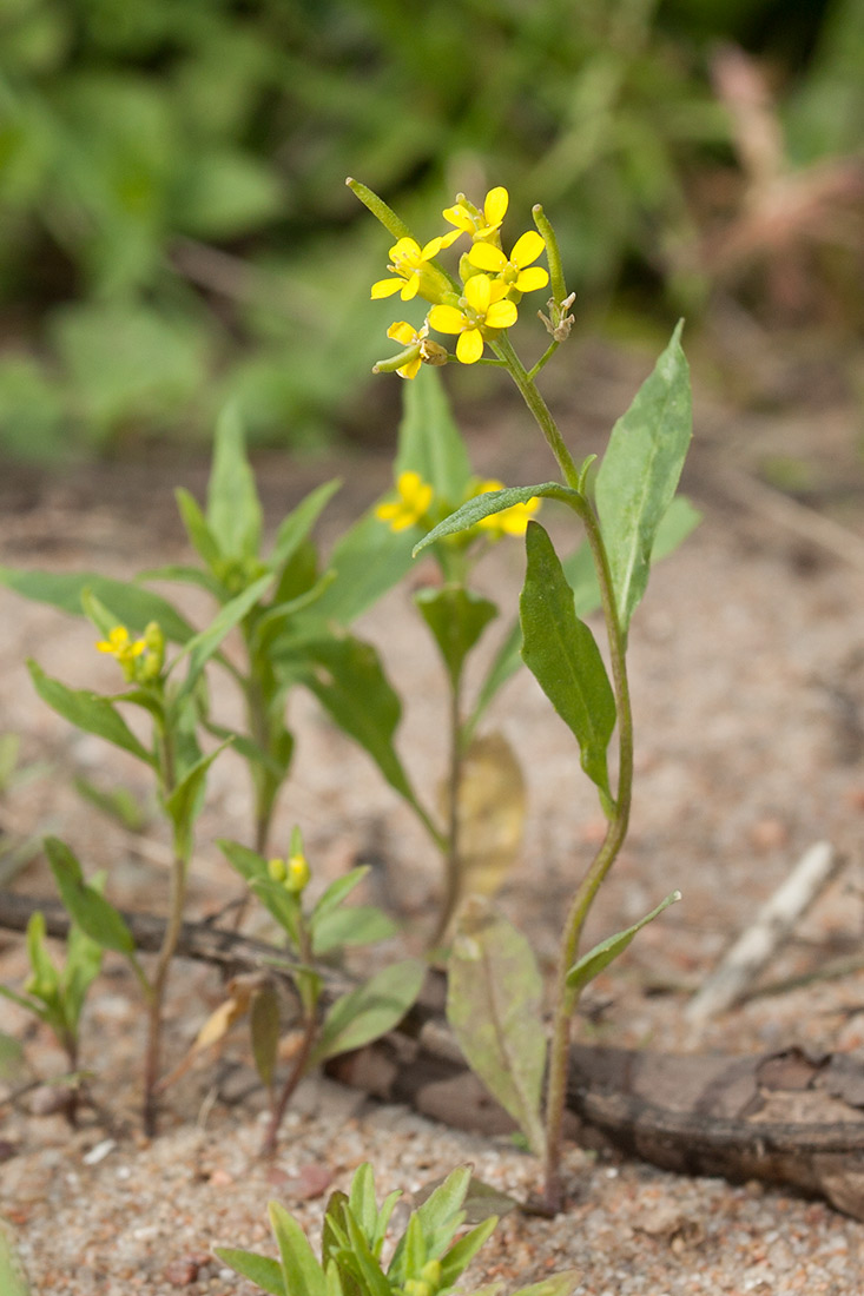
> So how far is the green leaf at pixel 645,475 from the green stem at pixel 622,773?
41 millimeters.
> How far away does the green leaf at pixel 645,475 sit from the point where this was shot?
265 millimeters.
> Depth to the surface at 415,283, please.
242 millimeters.
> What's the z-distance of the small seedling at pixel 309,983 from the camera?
287 millimeters.
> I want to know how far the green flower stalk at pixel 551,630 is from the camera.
254 millimeters.
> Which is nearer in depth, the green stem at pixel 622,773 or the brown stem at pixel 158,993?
The green stem.
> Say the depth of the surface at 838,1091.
283 millimeters.
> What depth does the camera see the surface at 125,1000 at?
336 millimeters.
